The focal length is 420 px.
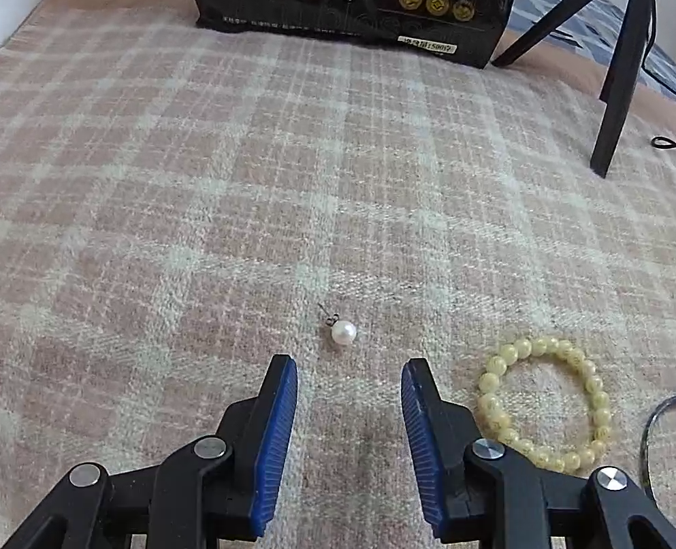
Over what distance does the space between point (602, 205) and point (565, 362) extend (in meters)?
0.121

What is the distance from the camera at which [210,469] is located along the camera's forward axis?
71mm

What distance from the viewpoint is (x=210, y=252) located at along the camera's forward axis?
15.6cm

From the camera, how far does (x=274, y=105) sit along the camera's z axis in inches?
8.51

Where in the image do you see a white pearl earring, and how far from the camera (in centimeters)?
(343, 331), 14.6 centimeters

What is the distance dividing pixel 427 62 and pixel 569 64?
189mm

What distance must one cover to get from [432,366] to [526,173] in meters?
0.139

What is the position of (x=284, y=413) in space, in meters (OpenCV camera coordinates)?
(-0.013, 0.034, 0.098)

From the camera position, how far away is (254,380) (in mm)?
132

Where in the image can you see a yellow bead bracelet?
(546, 401)

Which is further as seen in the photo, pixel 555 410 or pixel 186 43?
pixel 186 43

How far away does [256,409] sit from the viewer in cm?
9.0

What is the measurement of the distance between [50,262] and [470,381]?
16.9cm

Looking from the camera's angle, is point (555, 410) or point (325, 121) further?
point (325, 121)

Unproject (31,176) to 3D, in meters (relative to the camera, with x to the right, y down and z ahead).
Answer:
(-0.152, -0.047, 0.163)

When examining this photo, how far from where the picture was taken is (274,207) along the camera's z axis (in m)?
0.174

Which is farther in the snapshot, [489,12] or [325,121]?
[489,12]

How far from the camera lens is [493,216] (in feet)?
0.634

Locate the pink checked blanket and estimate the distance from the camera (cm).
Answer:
(107, 241), 15.1 cm

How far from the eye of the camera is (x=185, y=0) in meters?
0.290
